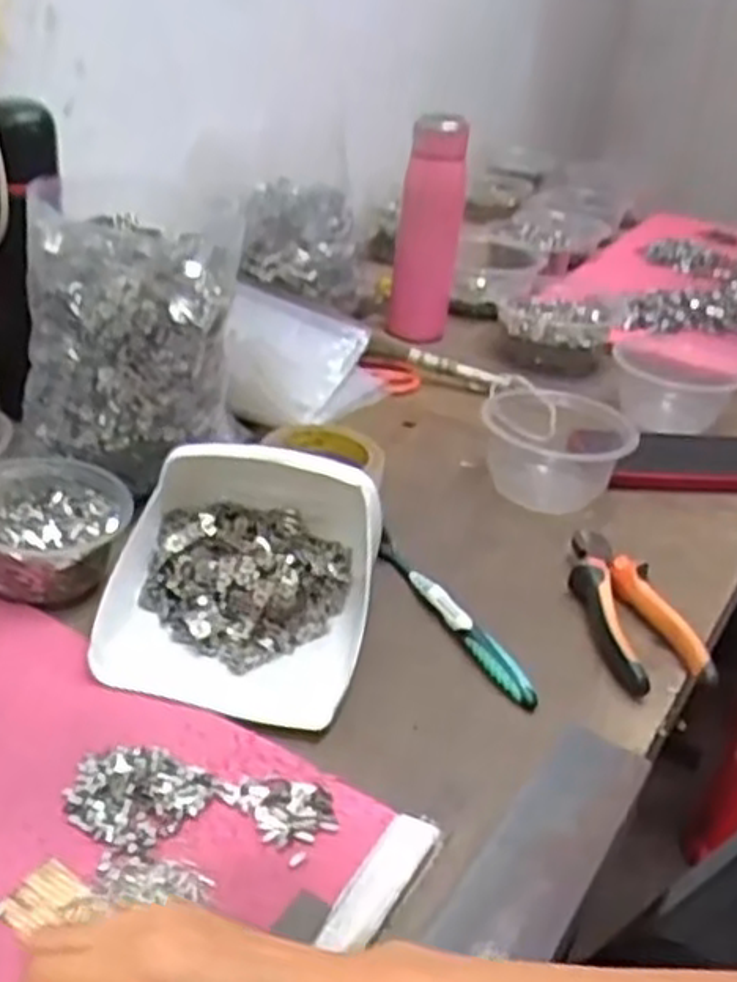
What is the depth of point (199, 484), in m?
0.556
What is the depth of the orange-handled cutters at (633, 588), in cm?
63.8
